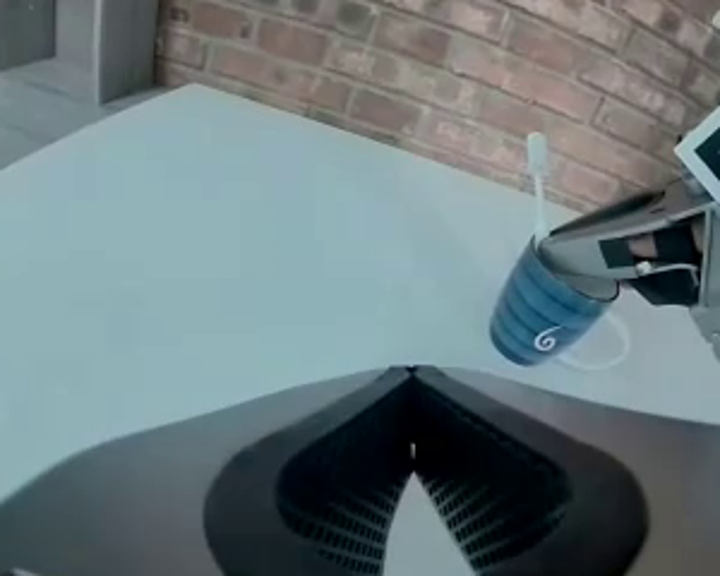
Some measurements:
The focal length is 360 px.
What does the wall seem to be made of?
Reddish brick
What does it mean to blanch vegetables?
Boil briefly, then chill in ice water
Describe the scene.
A pale table stands near a wall, seen from between a gripper's dark fingers. On the right, another robot gripper reaches into a blue cup holding a white, toothbrush-like item. The rest of the tabletop is mostly empty.
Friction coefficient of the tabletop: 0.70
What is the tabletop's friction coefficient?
The tabletop's friction coefficient is 0.70.
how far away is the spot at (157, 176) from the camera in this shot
33.9 cm.
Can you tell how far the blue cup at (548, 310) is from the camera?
22.5 cm.
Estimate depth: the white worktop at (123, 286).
25.0 cm.
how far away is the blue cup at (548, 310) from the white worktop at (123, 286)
29.6 cm.
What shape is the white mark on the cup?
It is a curled spiral, a bit like a number 6.
